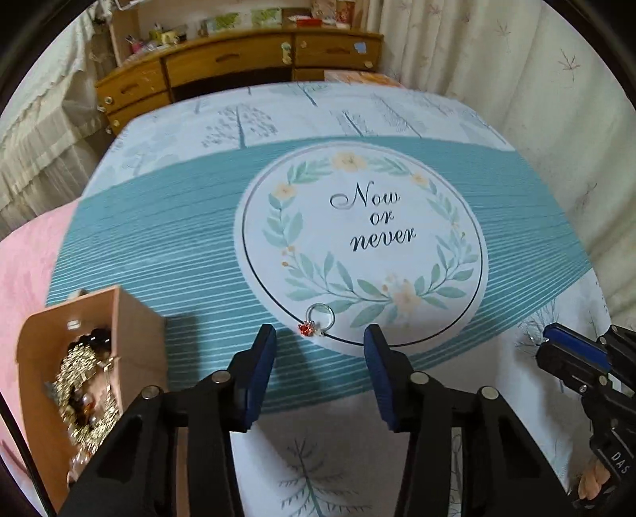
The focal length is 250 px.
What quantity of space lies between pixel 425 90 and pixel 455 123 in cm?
48.9

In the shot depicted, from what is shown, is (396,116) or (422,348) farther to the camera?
(396,116)

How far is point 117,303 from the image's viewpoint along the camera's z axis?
0.281 ft

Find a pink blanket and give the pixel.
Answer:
(20, 258)

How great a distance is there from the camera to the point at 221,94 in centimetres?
29.8

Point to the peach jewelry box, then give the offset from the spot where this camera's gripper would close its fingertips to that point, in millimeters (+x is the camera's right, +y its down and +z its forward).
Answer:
[131,330], offset (-90, -5, -38)

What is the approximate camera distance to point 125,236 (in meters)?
0.162

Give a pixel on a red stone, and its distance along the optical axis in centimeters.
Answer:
[305, 329], 13.5 centimeters

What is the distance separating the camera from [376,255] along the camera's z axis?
162mm

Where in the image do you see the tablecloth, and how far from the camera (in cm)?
[166,223], 16.9 cm

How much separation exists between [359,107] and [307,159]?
0.156 meters

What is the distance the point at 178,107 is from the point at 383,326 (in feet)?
1.373

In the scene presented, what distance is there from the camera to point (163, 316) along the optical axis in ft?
0.437

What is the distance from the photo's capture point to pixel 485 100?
1.230 ft

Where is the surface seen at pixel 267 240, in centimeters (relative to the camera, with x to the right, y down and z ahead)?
(-3.3, -2.0, 16.4)

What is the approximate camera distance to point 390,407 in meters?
0.068

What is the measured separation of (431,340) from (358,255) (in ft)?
0.240

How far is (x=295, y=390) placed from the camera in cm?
11.9

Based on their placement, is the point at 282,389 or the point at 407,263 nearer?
the point at 282,389

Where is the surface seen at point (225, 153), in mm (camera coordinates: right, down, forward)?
(-91, -117, 213)

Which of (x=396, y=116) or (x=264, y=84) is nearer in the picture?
(x=396, y=116)
